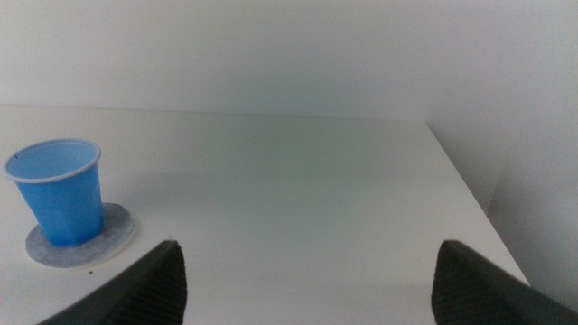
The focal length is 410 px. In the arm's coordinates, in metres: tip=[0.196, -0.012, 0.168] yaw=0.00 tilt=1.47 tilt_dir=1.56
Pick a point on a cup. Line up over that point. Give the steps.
Cup: pixel (61, 191)
Where the gripper would land: below the image
Offset right in the image ~ -0.184 m
Offset up in the image ~ 0.188 m
Image right, in the arm's axes = (cos(yaw), sin(yaw)) = (cos(0.00), sin(0.00)) = (1.000, 0.000)
Image up, in the arm's axes = (-sin(yaw), cos(yaw)) = (0.000, 1.000)
Move = offset right * image right + offset up * image up = -0.184 * (1.000, 0.000) + 0.188 * (0.000, 1.000) = (-0.184, 0.188) m
New position = tip + move = (0.196, -0.012) + (-0.184, 0.188) = (0.012, 0.176) m
Distance to move = sqrt((-0.184)**2 + 0.188**2) = 0.263 m
Already lined up (within 0.02 m)? 0.263 >= 0.02, so no
